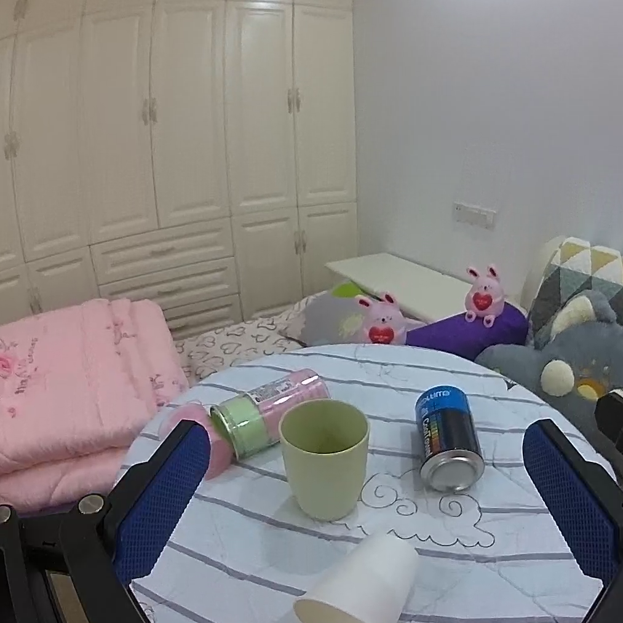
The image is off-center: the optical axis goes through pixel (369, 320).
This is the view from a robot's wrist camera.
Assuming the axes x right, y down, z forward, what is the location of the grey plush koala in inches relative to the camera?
(21.1, 4.1, 31.6)
